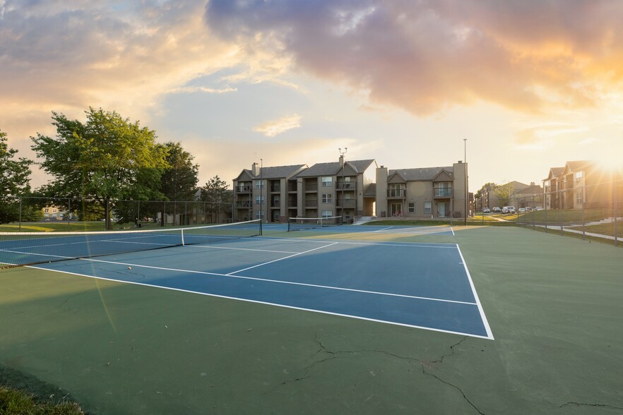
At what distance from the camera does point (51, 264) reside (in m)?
11.5

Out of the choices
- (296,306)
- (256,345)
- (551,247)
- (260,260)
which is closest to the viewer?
(256,345)

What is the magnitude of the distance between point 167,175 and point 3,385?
53.6m

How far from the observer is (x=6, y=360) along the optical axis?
3914 mm

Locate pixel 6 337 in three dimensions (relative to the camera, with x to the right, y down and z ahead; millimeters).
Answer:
(-4720, 2014, 4594)

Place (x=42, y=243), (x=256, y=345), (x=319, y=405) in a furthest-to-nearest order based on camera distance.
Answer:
(x=42, y=243), (x=256, y=345), (x=319, y=405)

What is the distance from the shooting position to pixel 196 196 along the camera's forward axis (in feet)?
215

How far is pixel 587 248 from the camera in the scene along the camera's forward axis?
14.8 metres

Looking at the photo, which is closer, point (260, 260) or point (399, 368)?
point (399, 368)

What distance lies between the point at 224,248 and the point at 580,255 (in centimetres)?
1609

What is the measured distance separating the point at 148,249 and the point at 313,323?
1405 centimetres

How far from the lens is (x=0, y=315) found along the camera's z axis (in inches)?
221

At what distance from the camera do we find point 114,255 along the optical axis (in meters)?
13.9

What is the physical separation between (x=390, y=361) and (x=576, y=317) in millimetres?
3959

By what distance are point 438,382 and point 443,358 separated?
2.03 ft

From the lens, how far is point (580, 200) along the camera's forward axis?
4459 centimetres

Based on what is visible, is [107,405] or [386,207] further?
[386,207]

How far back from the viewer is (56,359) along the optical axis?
3.92 metres

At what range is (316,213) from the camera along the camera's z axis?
182 feet

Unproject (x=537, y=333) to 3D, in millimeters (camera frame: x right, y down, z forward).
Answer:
(3468, 1931, 4555)

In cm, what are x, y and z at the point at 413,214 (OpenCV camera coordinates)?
(1674, 110, 4875)

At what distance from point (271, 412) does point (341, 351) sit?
1444 mm
